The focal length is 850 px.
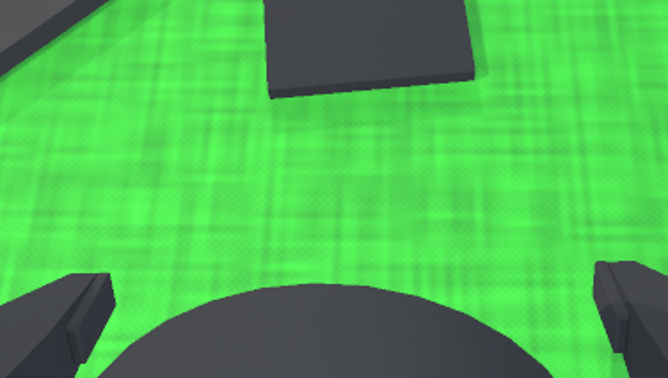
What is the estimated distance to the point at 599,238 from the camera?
0.31 meters

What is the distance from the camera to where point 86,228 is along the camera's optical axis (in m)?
0.32

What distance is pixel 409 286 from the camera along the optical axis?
304mm

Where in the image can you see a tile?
[363, 4]

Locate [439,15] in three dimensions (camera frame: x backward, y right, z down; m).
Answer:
(-0.338, 0.043, -0.070)

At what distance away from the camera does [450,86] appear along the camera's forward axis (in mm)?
334

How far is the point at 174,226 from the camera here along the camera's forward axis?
12.58 inches

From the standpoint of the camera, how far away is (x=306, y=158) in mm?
326

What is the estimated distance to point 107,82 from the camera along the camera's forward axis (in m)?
0.34

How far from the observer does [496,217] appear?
12.27 inches
